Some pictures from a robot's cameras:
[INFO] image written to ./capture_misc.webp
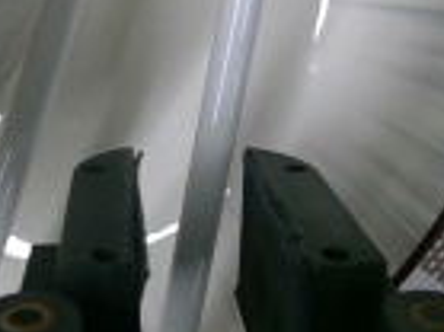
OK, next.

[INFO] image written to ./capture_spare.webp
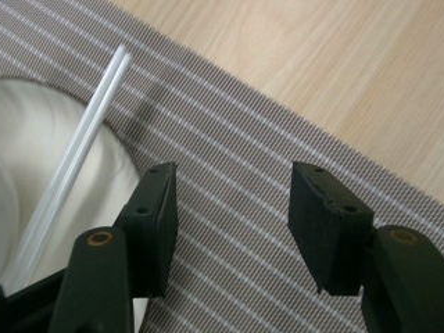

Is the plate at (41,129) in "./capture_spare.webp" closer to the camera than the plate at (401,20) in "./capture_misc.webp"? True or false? False.
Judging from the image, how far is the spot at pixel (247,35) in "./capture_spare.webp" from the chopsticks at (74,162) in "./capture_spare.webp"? 4.8 inches.
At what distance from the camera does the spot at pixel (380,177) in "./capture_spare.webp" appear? 6.2 inches.
